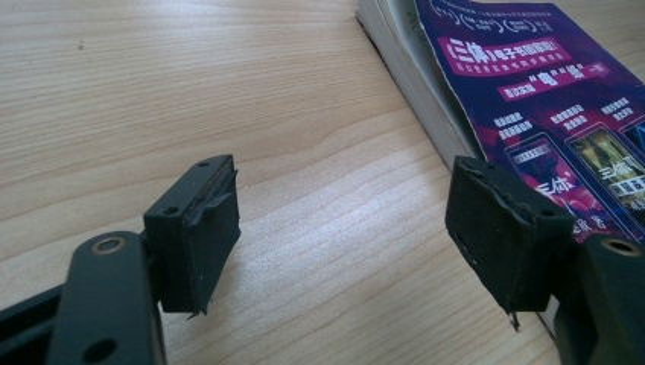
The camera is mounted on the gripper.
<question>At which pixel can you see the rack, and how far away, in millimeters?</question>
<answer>This photo doesn't show any rack.</answer>
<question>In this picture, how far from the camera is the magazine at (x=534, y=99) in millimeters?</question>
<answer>186 millimeters.</answer>
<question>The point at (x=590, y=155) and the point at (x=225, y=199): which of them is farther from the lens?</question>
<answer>The point at (x=590, y=155).</answer>
